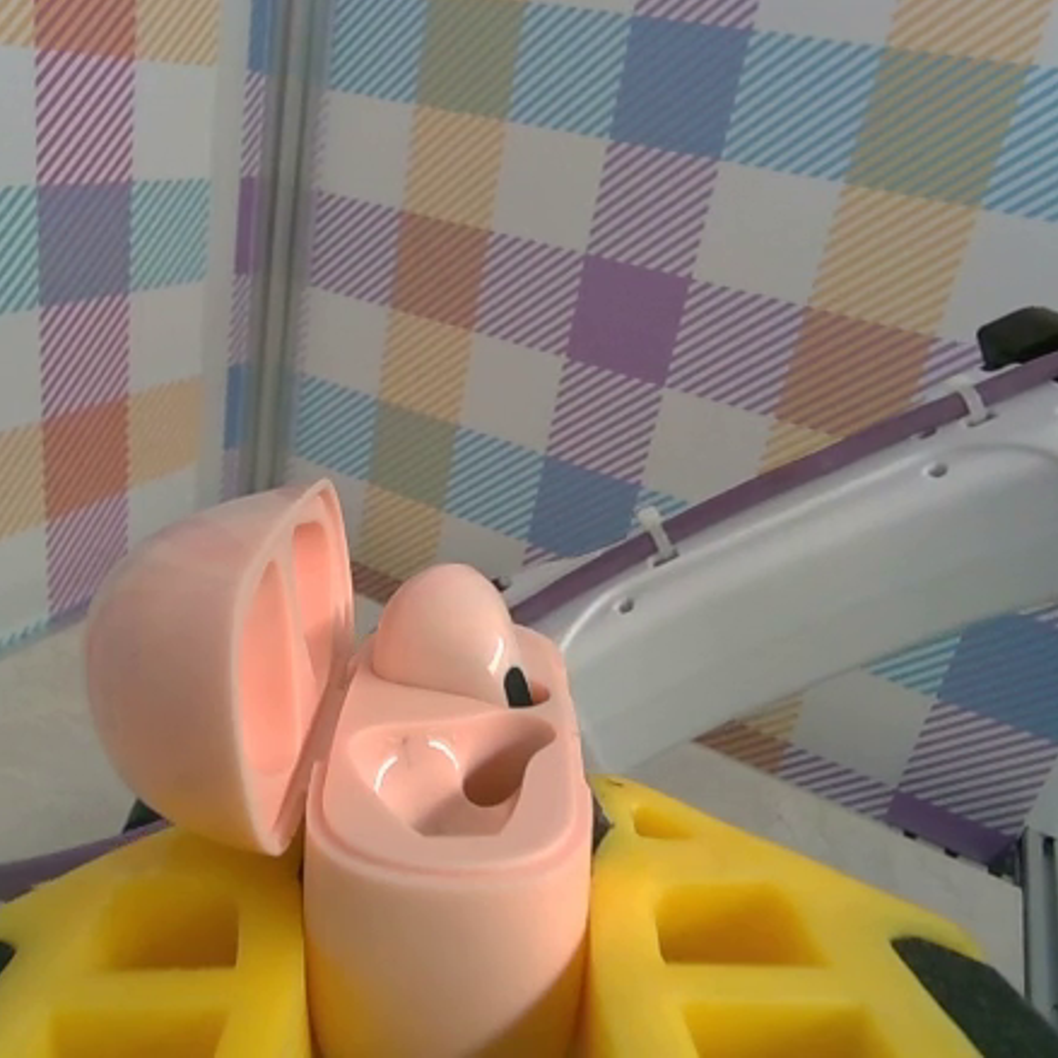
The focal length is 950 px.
Input: Which way across the photo must the pink charging case at (459,863) be dragged so that it reaches the lid? Answer right or left.
Output: Left.
Input: The spot occupied by the pink charging case at (459,863) is where the pink earbud at (447,630) needs to end up; what move in the camera's left/right, up/down and forward/back directions gets it there? I need it in inches.
Output: 0.0 inches to the right, 0.4 inches down, 1.0 inches back.
Input: With respect to the picture, does the pink charging case at (459,863) head down or up to reach the lid?
Output: Up.
